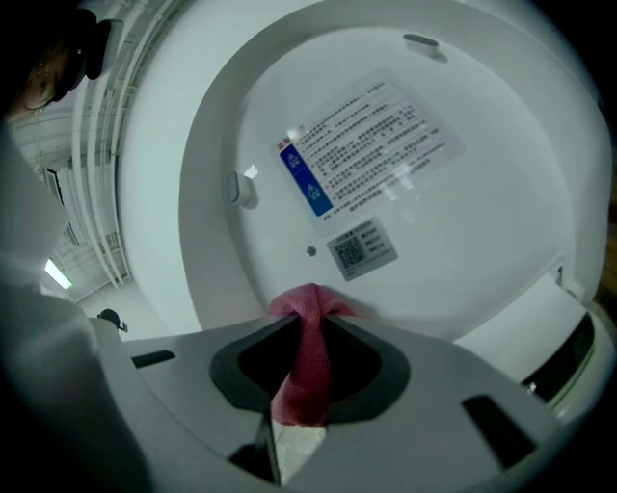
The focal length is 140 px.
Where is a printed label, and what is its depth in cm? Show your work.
Location: (364, 248)
Edges: (336, 262), (386, 237)
Span in pixels = sqrt((386 - 336)^2 + (262 - 237)^2) = 56 px
Actual span ≈ 4.8 cm
Distance from the camera = focal length * actual span / span in pixels = 140 * 4.8 / 56 = 12.0 cm
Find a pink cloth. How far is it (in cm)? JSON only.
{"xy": [307, 301], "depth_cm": 10.6}
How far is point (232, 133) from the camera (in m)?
0.153
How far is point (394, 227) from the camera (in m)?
0.106
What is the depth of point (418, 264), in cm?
10.3
